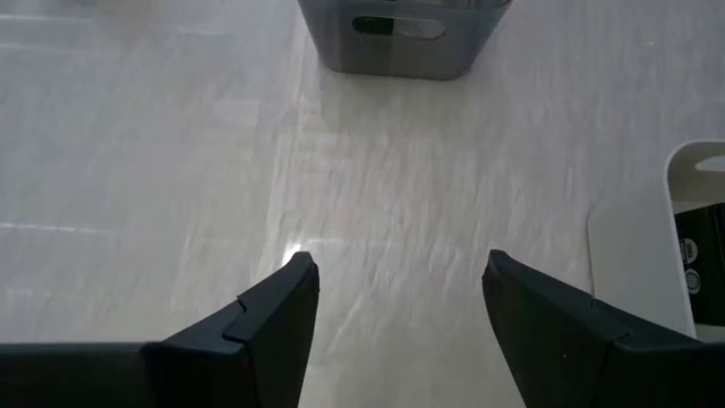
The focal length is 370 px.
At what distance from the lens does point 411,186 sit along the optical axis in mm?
265

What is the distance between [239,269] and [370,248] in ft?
0.299

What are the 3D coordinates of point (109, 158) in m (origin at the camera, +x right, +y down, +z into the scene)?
(-0.193, -0.037, 0.273)

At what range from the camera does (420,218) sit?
0.259 m

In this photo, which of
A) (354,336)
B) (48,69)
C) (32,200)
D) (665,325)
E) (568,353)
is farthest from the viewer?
(48,69)

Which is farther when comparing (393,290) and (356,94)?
(356,94)

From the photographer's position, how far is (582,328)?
63mm

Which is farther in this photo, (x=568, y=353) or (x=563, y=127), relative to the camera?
(x=563, y=127)

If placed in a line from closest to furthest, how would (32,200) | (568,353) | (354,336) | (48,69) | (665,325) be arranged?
(568,353)
(665,325)
(354,336)
(32,200)
(48,69)

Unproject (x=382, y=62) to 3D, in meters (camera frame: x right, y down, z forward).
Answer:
(0.012, -0.106, 0.269)

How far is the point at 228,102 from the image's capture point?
285 millimetres

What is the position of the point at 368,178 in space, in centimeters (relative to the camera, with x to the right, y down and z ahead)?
(0.2, -2.1, 26.7)

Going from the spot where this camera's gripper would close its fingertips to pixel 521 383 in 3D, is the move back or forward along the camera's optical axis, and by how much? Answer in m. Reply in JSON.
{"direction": "back", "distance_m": 0.025}

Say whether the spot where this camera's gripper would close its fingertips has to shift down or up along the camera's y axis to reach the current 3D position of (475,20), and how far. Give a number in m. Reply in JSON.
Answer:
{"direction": "up", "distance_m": 0.129}

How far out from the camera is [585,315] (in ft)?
0.218

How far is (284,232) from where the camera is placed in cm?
25.7

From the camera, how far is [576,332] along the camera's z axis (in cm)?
6.5

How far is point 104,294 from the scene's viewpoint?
24.6cm

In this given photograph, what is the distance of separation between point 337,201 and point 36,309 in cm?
21.4

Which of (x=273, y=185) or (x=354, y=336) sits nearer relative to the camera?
(x=354, y=336)

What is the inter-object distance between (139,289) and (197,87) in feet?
0.517

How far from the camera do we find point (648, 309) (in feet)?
0.622

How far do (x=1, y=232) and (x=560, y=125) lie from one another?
16.31 inches

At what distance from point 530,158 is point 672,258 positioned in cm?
11.7

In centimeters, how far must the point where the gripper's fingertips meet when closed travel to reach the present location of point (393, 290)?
14.1

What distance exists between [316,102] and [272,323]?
24.1cm

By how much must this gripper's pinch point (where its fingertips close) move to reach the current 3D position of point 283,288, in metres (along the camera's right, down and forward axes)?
(-0.028, -0.001, -0.030)
